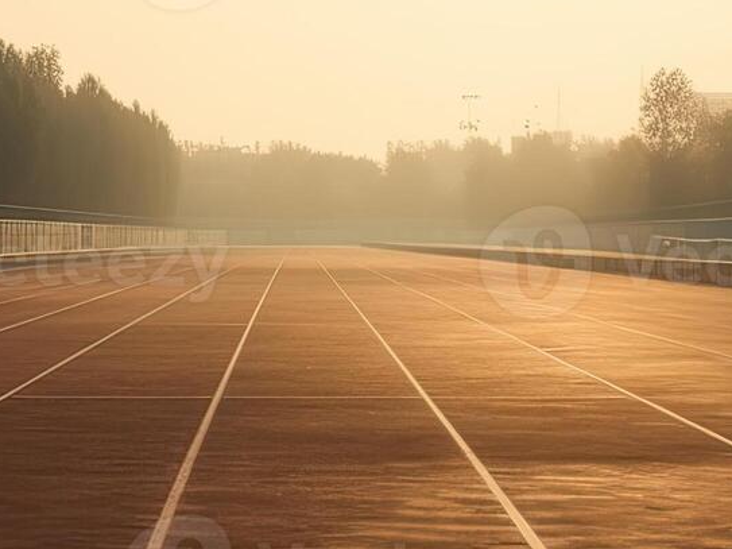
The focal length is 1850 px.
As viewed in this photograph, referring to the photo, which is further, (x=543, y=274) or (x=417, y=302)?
(x=543, y=274)

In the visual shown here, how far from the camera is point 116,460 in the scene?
50.8 ft

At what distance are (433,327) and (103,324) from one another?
6.60 m

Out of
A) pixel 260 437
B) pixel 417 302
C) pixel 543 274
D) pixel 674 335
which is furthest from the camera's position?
pixel 543 274

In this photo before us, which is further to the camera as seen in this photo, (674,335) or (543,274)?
(543,274)

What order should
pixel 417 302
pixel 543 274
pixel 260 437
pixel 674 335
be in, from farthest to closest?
pixel 543 274
pixel 417 302
pixel 674 335
pixel 260 437

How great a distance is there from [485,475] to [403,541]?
3266 mm

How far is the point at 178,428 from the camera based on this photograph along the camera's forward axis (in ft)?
59.4

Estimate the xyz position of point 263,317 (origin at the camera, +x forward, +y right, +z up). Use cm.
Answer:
(3987, -222, -93)

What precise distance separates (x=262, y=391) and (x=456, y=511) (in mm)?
9457

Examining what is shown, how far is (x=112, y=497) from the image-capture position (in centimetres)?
1343

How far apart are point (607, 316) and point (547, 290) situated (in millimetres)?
16366

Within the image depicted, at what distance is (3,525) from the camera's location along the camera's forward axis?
12.1 metres

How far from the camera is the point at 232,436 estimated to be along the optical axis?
17466 mm

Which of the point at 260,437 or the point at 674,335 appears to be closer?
the point at 260,437

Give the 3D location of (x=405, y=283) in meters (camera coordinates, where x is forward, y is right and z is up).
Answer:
(63.72, 1.33, -0.33)

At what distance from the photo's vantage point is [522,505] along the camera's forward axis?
13.3 m

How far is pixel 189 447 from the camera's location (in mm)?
16588

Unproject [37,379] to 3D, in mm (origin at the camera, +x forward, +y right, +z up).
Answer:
(23622, -4242, -1356)

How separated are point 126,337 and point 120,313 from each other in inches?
346

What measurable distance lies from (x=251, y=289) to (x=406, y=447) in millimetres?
41174

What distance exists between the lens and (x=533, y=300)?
1983 inches

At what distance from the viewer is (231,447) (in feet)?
54.5
